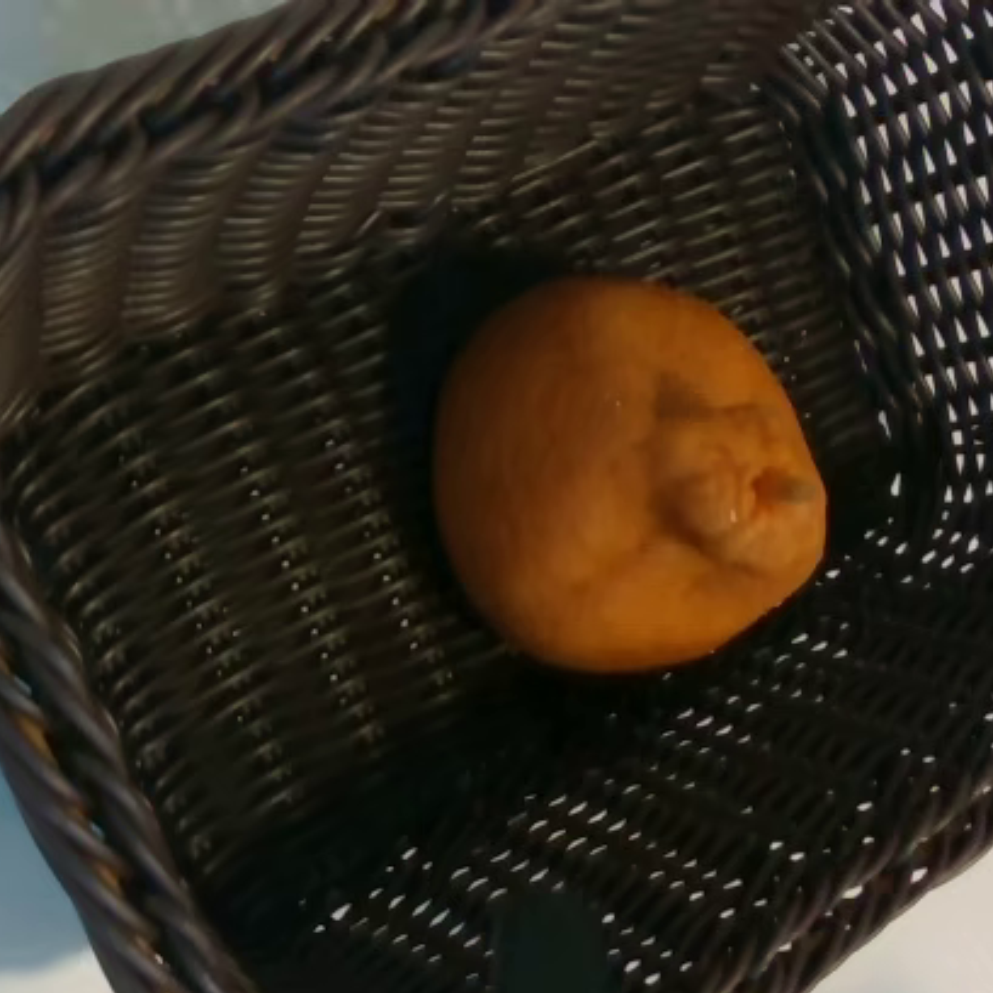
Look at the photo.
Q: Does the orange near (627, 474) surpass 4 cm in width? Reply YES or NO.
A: YES
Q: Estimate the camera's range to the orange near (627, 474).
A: 11.3 in from the camera.
